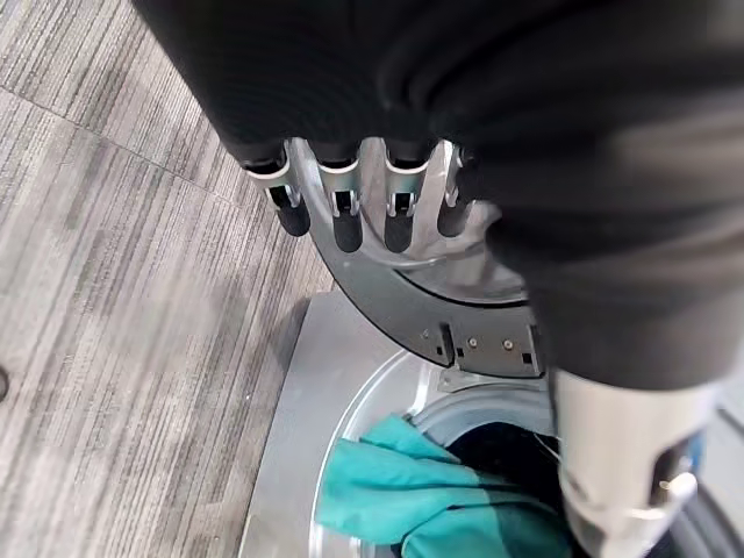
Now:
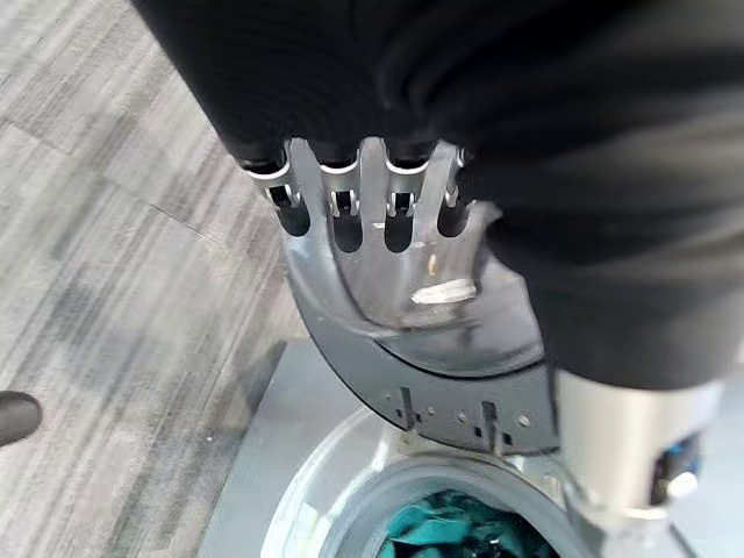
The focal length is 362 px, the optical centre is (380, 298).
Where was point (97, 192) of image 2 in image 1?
[99, 155]
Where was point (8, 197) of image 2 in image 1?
[11, 166]
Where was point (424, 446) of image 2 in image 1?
[467, 382]
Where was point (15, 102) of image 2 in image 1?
[1, 64]
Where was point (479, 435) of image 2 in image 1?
[528, 361]
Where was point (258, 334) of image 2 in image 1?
[280, 292]
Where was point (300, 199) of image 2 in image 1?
on the gripper
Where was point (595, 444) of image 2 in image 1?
on the gripper
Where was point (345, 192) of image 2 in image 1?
on the gripper
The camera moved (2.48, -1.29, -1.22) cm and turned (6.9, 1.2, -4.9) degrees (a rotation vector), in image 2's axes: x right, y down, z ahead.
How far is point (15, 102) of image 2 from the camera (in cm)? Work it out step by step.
In image 1: (1, 64)
Lens distortion: too large to triangulate
Depth by eye ~ 40.5 cm
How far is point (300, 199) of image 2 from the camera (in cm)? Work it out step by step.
In image 1: it moves with the camera, so can't triangulate
Depth by eye ~ 15.1 cm
